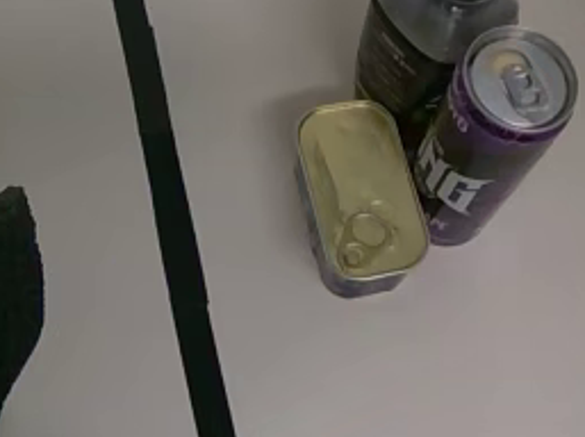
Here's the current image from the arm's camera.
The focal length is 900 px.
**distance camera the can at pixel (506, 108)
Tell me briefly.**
The distance from the camera to the can at pixel (506, 108) is 39.7 cm.

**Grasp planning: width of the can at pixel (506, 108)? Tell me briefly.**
A grasp on the can at pixel (506, 108) requires a jaw opening of about 5.1 cm.

